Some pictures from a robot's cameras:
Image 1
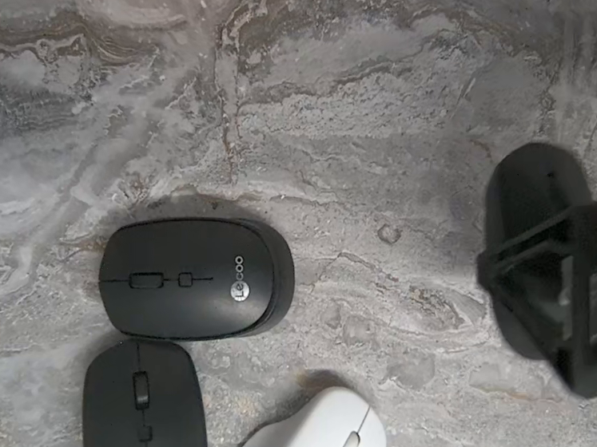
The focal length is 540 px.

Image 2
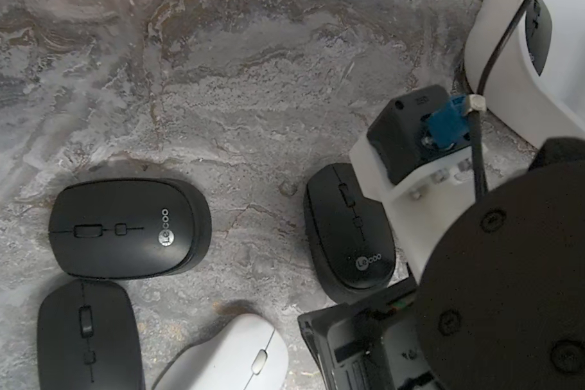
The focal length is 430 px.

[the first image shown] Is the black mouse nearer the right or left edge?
left

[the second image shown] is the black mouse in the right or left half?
left

